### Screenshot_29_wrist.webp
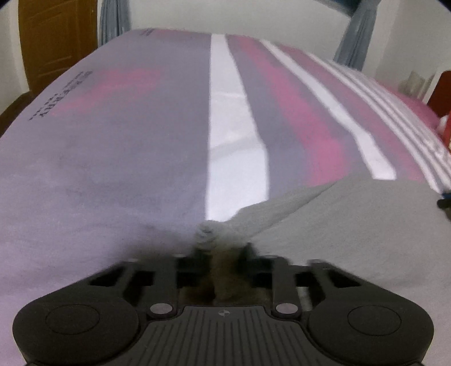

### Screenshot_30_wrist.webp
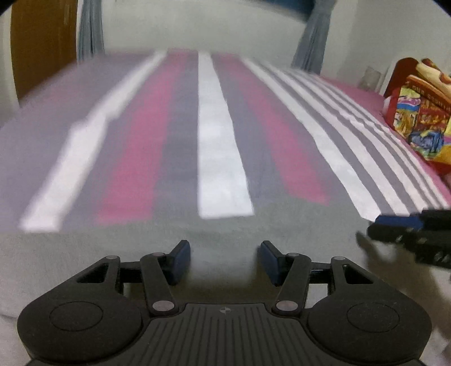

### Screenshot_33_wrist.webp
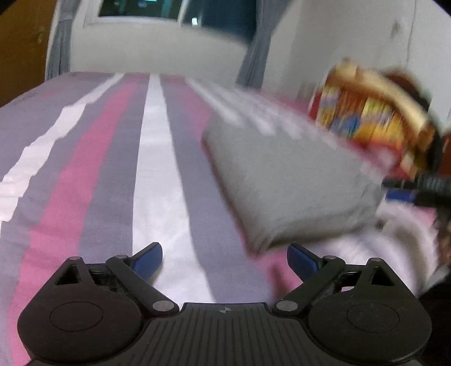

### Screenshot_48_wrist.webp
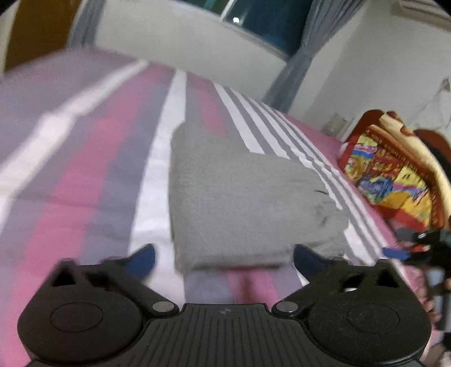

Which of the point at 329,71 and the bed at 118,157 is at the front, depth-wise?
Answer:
the bed at 118,157
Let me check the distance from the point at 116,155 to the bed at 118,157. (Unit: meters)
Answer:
~0.007 meters
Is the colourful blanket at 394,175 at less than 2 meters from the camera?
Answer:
yep
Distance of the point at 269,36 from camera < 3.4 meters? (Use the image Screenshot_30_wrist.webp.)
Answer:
yep
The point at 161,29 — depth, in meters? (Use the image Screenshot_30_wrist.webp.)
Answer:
~1.201 meters
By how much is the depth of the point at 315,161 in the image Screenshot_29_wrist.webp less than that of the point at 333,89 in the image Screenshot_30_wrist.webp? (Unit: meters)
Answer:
0.546 meters
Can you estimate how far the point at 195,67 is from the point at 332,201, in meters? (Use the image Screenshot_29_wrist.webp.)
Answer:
~0.326 meters
